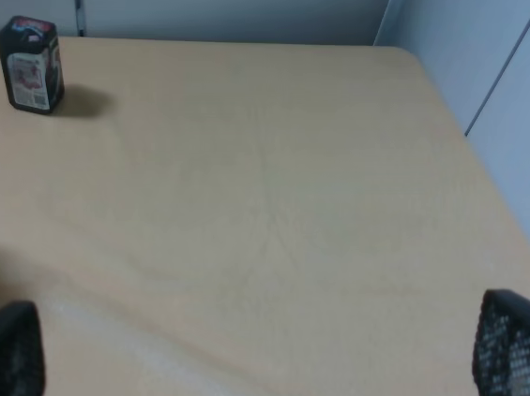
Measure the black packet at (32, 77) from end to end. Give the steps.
Actual size ≈ 8.8 cm
Endpoints: (24, 16), (37, 112)
Size in the image = √((37 - 24)² + (112 - 16)²) = 97 px
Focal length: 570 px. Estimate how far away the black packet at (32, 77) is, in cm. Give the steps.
Distance from the camera = focal length · actual size / size in the image = 570 · 8.8 / 97 = 51.7 cm
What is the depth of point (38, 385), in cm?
11.2
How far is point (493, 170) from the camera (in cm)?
58.1
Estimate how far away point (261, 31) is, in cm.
73.9
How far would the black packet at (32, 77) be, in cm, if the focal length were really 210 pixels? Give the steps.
Distance from the camera = focal length · actual size / size in the image = 210 · 8.8 / 97 = 19.1 cm
